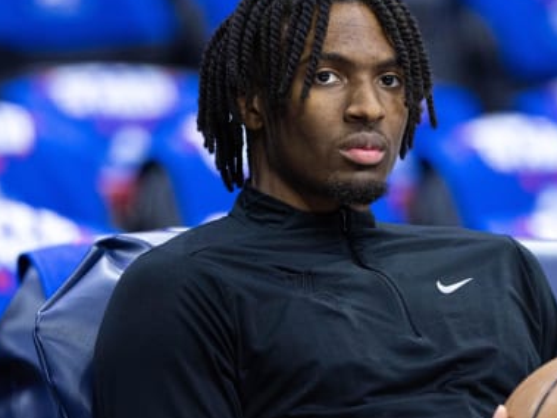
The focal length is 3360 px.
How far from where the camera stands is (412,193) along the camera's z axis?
7.41 meters

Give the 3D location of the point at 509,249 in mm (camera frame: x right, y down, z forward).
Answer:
(303, 53, 4415)

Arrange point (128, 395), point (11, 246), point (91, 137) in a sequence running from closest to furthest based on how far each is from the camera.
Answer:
point (128, 395), point (11, 246), point (91, 137)

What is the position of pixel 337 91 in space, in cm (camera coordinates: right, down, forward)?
(7, -14, 406)

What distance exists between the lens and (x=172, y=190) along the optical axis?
6.84m

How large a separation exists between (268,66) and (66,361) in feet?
1.44

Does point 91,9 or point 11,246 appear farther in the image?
point 91,9

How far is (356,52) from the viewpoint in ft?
13.4

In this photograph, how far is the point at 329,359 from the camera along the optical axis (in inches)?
152

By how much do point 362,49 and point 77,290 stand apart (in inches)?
20.6

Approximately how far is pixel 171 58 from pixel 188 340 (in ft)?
18.2

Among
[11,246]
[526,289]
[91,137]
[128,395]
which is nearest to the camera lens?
[128,395]

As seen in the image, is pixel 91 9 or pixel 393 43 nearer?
pixel 393 43

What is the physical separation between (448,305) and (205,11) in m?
4.98

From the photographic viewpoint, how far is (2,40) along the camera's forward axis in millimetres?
8675

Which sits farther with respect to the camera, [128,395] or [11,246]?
[11,246]

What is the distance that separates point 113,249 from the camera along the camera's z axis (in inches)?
177

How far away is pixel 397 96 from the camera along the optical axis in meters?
4.14

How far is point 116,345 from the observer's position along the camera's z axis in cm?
374

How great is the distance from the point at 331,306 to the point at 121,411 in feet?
1.25

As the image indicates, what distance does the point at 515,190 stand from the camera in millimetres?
7621

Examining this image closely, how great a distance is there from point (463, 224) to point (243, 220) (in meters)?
2.87

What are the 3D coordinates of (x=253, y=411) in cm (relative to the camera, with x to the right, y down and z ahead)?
(-3, 23, 383)
